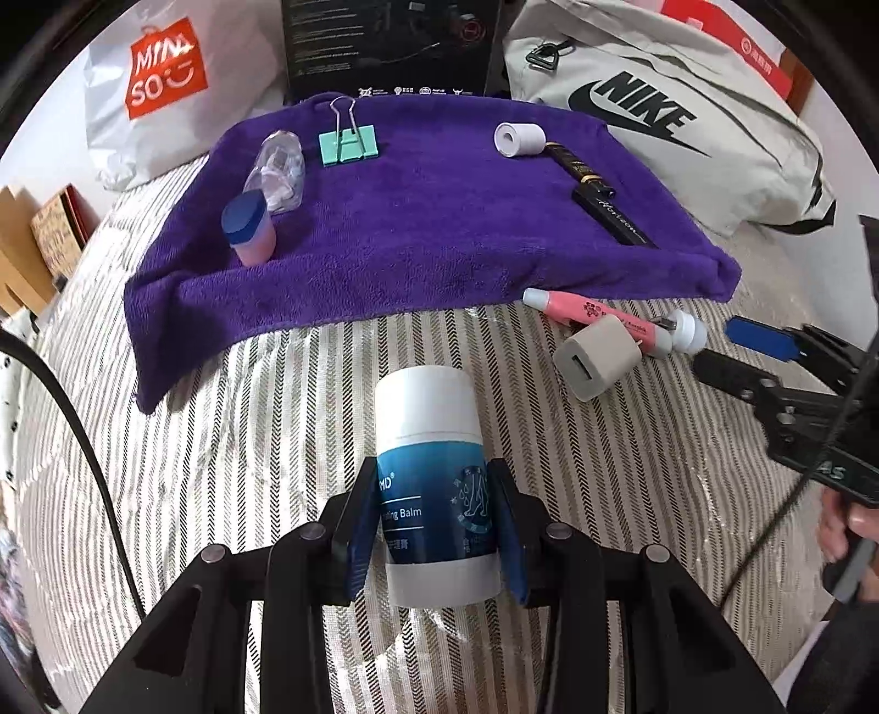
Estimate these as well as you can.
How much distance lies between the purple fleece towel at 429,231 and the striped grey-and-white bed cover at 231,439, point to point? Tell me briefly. Looks like 5.8 inches.
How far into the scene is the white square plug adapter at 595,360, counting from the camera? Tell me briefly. Roughly 4.9 inches.
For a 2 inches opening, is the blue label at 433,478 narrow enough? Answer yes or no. Yes.
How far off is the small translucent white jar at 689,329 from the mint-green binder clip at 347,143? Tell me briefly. I get 10.1 inches.
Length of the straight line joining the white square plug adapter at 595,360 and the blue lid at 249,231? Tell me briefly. Estimated: 6.6 inches.
